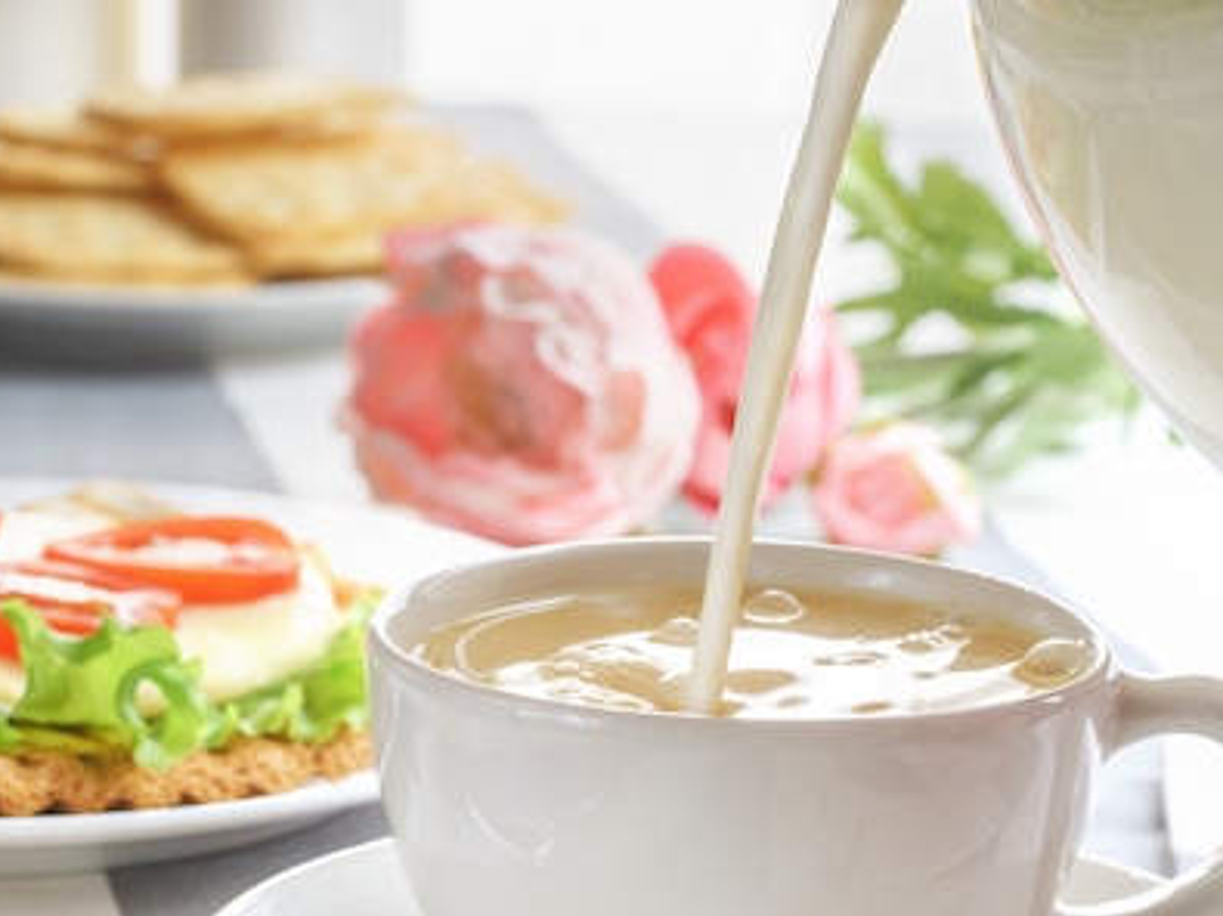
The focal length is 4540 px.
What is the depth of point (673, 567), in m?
0.646
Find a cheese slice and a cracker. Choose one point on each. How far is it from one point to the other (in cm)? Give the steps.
Cheese slice: pixel (202, 629), depth: about 73.3 cm
Cracker: pixel (345, 196), depth: about 114.6 cm
Offset across the image: about 11.2 cm
Depth offset = 114.6 - 73.3 = 41.3 cm
Total distance = sqrt(offset across the image^2 + depth offset^2) = sqrt(11.2^2 + 41.3^2) = 42.8 cm
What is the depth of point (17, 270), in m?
1.118
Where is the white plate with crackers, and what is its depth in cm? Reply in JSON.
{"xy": [168, 208], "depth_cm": 116.9}
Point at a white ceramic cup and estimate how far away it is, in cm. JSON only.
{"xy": [778, 837], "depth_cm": 57.3}
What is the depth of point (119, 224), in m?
1.147
